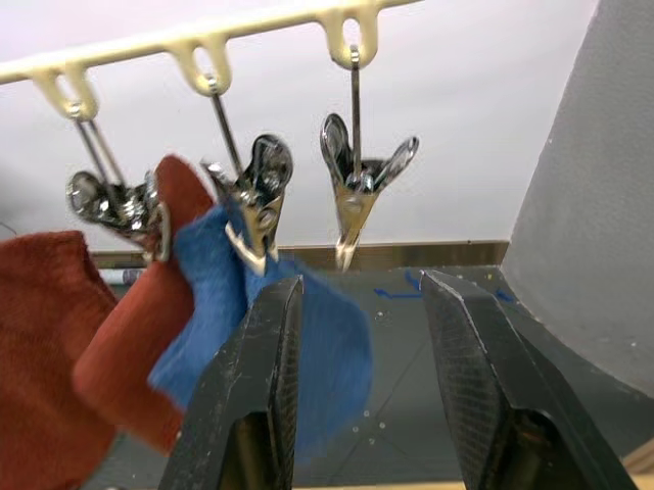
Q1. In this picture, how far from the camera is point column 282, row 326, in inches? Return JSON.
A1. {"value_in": 3.0}

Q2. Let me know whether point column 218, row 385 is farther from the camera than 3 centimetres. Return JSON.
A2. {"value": true}

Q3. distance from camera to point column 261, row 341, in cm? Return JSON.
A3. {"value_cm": 7.2}

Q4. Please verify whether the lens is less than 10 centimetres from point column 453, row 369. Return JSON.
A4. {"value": true}

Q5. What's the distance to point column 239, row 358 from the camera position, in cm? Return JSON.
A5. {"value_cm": 6.9}

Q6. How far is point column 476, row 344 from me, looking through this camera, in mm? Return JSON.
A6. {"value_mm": 71}

